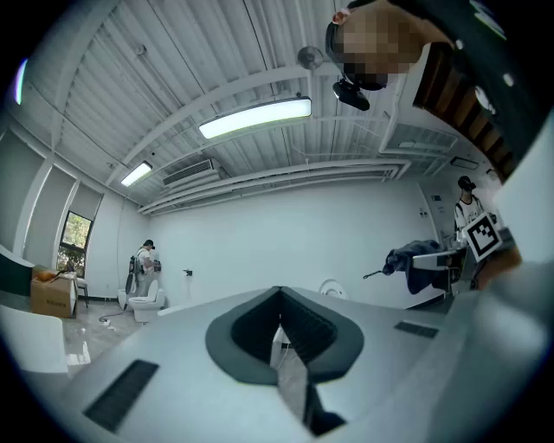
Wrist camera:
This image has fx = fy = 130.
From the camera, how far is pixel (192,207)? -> Somewhere near 257.8 cm.
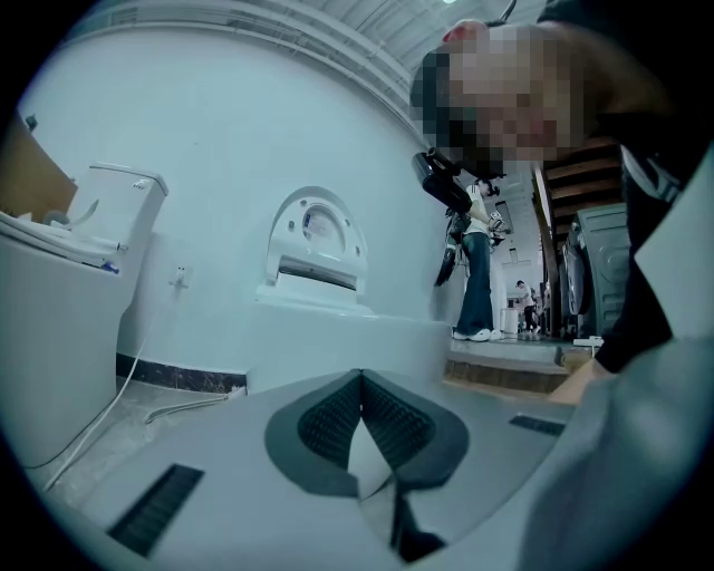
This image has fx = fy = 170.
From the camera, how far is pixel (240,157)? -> Somewhere near 58.6 cm.
